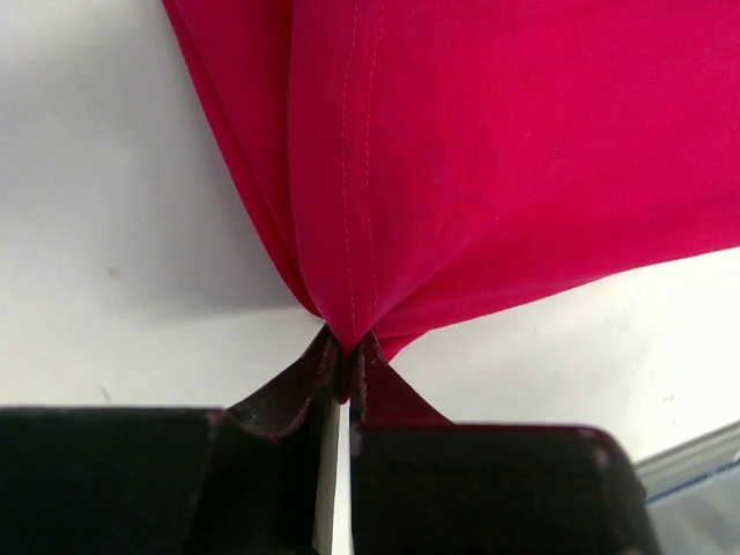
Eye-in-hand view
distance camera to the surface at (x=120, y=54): 9.8 cm.
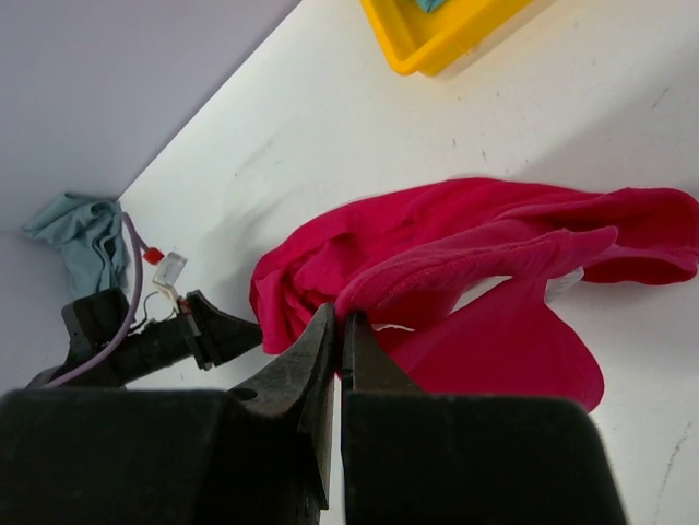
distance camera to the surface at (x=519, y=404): 3.3 cm.
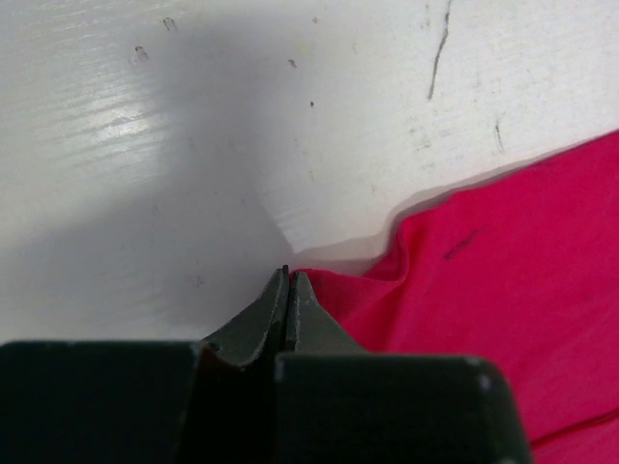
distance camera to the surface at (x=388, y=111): 14.8 cm.
